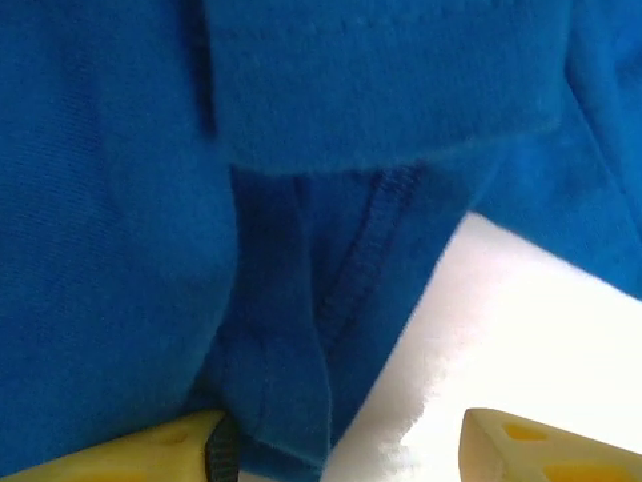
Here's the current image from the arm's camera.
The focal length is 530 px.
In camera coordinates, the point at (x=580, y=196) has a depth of ten centimetres.
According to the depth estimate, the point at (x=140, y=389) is eight centimetres from the camera.
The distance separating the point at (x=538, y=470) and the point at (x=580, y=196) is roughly six centimetres.
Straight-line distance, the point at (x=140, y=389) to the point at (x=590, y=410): ten centimetres.
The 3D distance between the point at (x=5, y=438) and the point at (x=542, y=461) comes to eight centimetres.
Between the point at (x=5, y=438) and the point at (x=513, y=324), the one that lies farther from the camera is the point at (x=513, y=324).
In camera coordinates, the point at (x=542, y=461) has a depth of seven centimetres.
